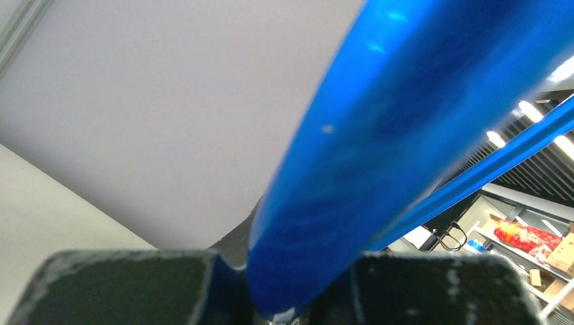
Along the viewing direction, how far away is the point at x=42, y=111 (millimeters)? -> ~724 mm.
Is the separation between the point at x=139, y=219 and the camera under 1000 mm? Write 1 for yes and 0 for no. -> 1
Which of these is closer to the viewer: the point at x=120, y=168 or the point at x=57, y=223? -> The point at x=57, y=223.
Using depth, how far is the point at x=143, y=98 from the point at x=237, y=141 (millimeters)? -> ~260 mm.
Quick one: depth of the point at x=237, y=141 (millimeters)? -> ~772 mm.
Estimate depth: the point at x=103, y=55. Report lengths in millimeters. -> ~715 mm.
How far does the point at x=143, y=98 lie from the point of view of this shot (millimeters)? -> ~738 mm.
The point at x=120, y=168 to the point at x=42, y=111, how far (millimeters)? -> ~230 mm.
